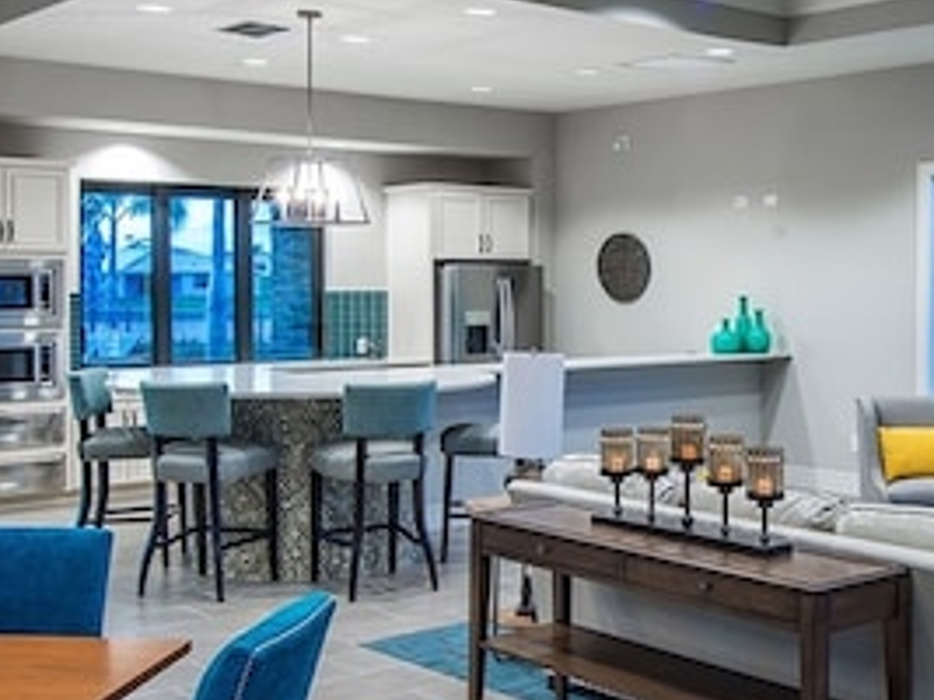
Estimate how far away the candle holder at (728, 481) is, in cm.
423.8
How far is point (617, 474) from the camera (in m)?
4.523
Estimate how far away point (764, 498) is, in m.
4.123
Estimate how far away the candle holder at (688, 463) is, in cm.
445.7
